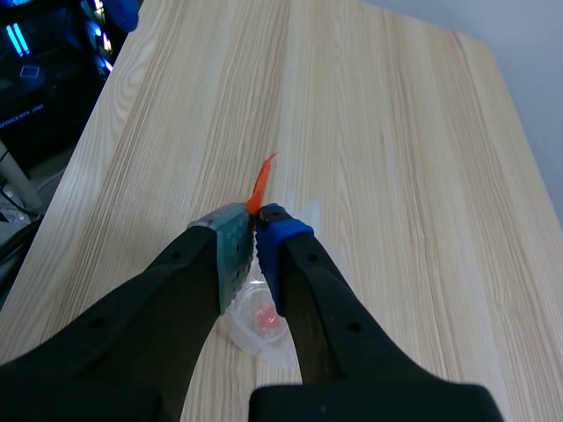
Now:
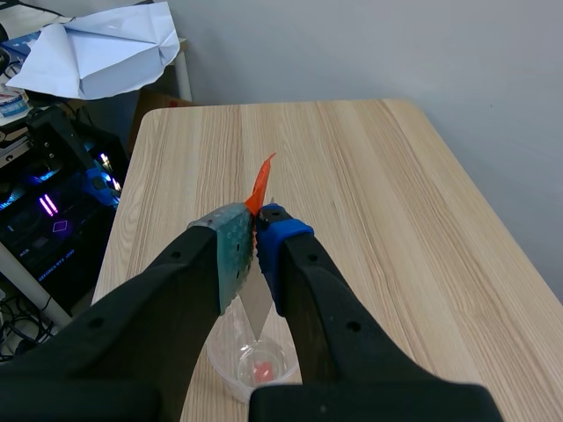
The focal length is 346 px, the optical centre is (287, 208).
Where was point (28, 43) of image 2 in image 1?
out of view
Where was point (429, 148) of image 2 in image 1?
[497, 106]
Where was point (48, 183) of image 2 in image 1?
[21, 11]
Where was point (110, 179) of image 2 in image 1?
[100, 34]
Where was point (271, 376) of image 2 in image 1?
[277, 325]
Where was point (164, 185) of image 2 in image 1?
[182, 51]
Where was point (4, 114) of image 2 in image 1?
out of view
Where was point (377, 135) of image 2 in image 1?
[444, 73]
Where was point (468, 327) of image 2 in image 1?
[500, 320]
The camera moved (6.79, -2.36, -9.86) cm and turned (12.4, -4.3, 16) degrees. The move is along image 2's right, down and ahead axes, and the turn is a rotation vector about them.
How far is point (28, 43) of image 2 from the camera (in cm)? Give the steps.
Same point in image 1: out of view, so can't triangulate
Estimated depth ≈ 78.8 cm
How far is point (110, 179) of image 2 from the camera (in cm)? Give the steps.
Same point in image 1: (100, 34)
Lens distortion: small
Without the rotation = (100, 34) rotated by (-12.4, 4.3, -16) degrees = (116, 171)
Disparity in y = 171 - 179 = -8 px, too small to triangulate
Estimated depth ≈ 123.5 cm
